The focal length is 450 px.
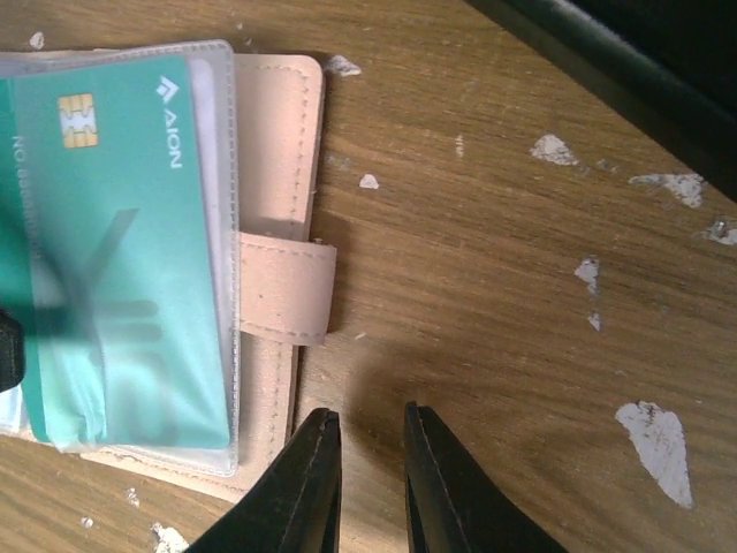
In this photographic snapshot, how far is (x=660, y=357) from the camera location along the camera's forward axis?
3.48 inches

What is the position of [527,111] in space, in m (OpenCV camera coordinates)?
(0.032, -0.034, 0.092)

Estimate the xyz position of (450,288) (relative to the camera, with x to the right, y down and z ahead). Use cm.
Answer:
(1.7, 0.2, 9.7)

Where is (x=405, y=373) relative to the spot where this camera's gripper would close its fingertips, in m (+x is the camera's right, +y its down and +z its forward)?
(0.007, -0.012, 0.005)

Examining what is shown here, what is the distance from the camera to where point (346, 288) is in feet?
0.337

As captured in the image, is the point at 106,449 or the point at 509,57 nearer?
the point at 509,57

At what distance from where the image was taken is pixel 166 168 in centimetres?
9.5

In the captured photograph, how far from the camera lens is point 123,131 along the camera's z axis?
0.095 m

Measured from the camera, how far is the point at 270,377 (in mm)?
104

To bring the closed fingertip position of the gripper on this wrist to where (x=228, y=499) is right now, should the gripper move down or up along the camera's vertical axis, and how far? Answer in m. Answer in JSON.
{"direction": "down", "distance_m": 0.022}

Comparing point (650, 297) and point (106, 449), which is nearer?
point (650, 297)

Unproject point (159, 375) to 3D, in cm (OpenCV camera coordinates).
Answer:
(-4.8, 2.2, 10.1)

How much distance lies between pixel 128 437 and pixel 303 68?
9.3 centimetres

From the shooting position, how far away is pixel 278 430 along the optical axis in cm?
10.5

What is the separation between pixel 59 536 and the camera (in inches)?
4.96

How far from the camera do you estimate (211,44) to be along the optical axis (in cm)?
9.1

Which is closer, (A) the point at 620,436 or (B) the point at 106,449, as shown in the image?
(A) the point at 620,436

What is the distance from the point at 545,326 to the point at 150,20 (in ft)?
0.389

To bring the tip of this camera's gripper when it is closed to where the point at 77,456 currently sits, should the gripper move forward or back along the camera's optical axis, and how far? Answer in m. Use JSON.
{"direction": "forward", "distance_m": 0.027}

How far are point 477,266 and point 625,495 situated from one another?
0.056 meters

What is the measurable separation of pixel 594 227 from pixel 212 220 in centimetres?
7.9

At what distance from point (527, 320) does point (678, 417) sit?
1.35 inches

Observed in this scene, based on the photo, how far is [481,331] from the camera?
9.6 cm

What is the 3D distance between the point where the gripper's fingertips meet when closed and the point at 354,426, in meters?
0.009
